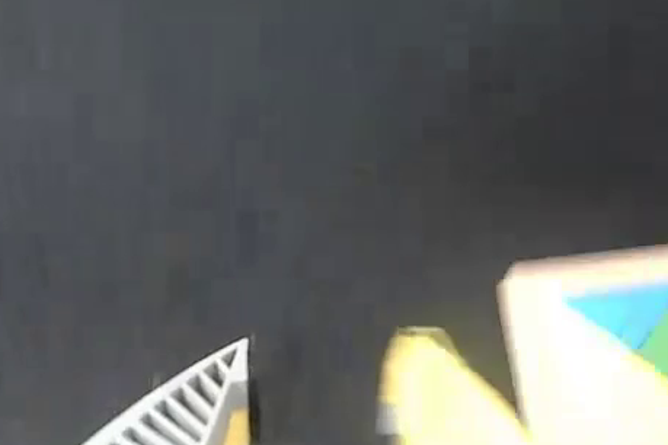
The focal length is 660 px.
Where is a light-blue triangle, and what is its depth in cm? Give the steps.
Position in the image: (630, 313)
Edge pixels: (625, 290), (633, 348)
Size in the image = sqrt((633 - 625)^2 + (348 - 290)^2) = 59 px
Physical size: about 2.0 cm
Distance from the camera = focal length * physical size / size in the image = 660 * 2.0 / 59 = 22.4 cm
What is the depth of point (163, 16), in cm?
25.1
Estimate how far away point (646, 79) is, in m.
0.237
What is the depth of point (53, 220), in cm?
24.9
